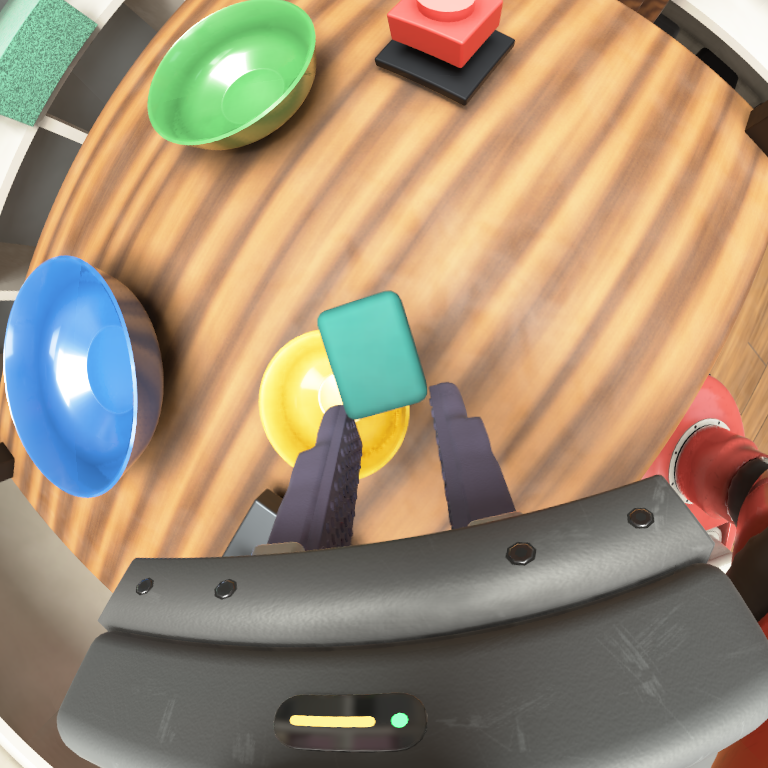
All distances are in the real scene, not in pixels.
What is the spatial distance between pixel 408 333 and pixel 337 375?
0.03 meters

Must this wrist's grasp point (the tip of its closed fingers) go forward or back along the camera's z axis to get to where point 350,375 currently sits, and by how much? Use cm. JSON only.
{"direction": "back", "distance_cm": 1.9}

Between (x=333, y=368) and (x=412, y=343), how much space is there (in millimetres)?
28

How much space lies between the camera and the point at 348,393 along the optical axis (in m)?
0.13

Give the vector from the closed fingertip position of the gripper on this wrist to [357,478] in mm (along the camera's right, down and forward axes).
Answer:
(-13, 20, -19)

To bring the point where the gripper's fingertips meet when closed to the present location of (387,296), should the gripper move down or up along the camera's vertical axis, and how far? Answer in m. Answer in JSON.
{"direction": "up", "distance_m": 0.041}

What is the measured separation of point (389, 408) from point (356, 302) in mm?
38

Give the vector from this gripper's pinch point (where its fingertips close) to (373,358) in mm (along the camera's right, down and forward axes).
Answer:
(-8, -21, -21)

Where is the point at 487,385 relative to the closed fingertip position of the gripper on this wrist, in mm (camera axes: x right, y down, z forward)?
(63, -12, 100)

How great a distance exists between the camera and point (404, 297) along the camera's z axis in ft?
0.82

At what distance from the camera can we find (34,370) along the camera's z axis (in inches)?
10.10

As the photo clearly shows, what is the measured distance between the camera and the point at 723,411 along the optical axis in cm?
53.8

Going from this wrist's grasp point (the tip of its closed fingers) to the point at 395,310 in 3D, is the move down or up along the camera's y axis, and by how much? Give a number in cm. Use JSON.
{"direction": "up", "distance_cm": 3.7}

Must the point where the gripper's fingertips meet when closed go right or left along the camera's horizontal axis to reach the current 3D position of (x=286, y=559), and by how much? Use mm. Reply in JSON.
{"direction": "left", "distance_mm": 21}

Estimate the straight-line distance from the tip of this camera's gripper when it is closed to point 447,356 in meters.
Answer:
0.11

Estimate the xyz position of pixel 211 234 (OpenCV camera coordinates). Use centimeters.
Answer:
(-12.9, -11.1, 26.2)

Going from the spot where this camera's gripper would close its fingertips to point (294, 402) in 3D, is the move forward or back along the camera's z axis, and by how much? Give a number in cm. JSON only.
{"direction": "forward", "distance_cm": 10.2}

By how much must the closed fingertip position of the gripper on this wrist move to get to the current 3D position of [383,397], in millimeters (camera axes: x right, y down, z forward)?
(-4, -8, -19)

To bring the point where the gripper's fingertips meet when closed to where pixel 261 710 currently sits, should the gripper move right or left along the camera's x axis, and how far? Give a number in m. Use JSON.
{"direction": "left", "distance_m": 0.020}

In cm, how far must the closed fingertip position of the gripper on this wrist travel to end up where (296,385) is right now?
11.9
